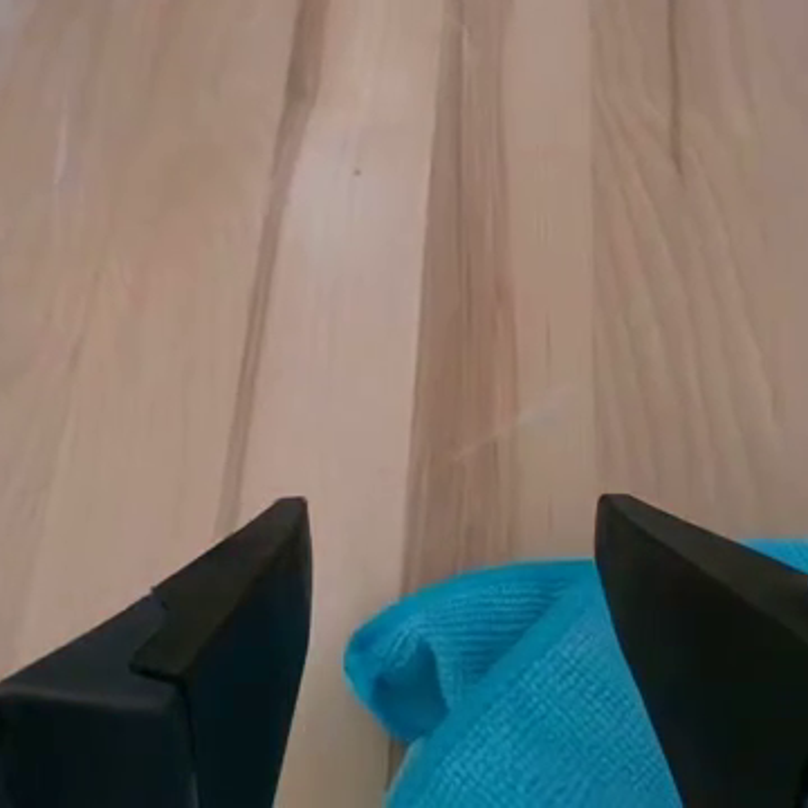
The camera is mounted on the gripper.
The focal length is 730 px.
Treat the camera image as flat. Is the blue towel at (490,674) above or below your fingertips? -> Below.
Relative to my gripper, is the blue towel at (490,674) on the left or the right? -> Right.
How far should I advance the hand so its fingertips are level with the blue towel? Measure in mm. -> 42 mm.
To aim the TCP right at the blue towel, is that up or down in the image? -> Down.
